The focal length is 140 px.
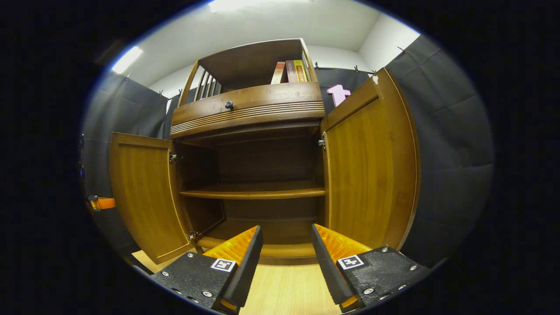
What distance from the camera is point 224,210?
0.86m

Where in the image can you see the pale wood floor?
(288, 288)

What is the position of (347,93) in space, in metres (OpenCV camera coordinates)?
(0.527, -0.610, 0.911)

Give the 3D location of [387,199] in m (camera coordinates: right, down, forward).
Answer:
(0.139, 0.058, 0.137)

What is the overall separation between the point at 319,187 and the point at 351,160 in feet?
0.84

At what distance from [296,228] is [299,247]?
0.22 metres

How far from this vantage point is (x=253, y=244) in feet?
0.35

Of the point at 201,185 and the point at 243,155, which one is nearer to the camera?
the point at 201,185

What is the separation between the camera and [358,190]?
0.22m

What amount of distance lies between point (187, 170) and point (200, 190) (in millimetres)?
128

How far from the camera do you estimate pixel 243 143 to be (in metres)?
0.83

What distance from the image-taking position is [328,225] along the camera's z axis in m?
0.38

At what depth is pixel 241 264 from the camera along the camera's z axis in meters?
0.07

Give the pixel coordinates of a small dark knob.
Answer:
(228,104)

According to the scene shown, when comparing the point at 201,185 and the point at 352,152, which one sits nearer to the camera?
the point at 352,152

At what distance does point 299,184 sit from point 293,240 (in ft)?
1.02

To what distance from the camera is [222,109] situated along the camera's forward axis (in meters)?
0.41

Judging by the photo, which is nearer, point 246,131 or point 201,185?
point 246,131

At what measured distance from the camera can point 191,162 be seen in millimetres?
572
